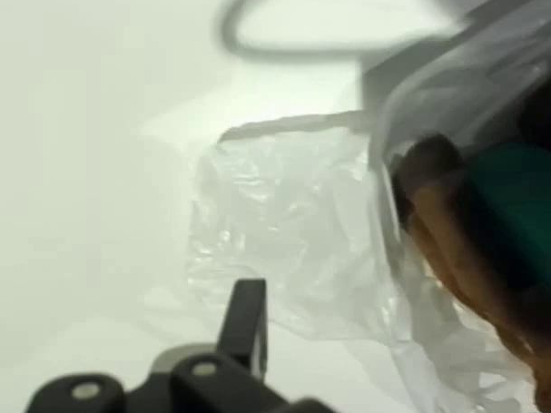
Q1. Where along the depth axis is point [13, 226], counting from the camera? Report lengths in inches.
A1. 15.0 inches

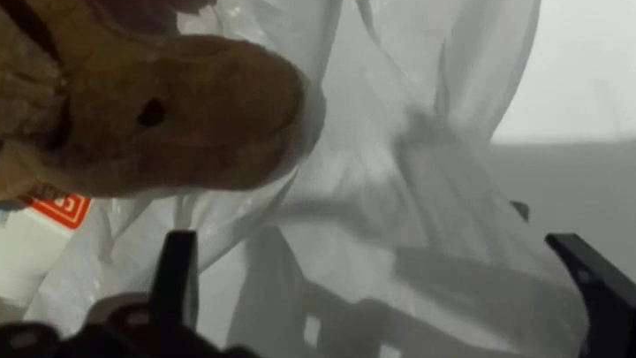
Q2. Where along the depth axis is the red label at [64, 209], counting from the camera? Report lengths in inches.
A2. 8.0 inches

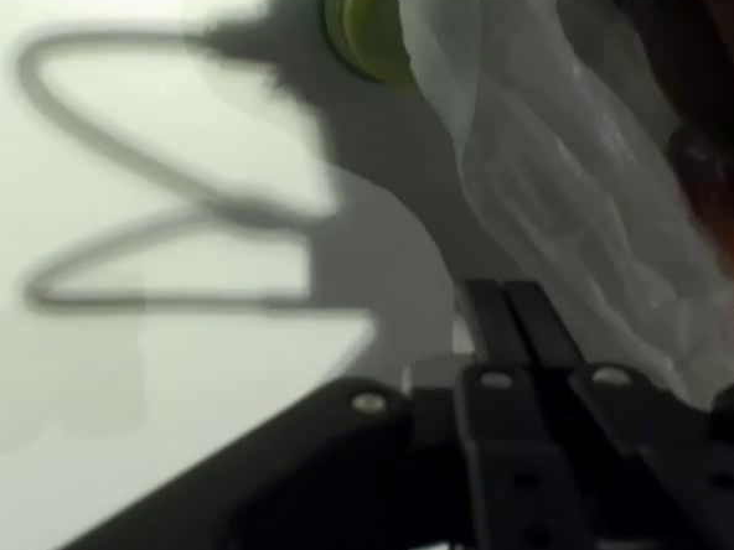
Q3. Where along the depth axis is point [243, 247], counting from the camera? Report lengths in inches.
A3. 13.2 inches

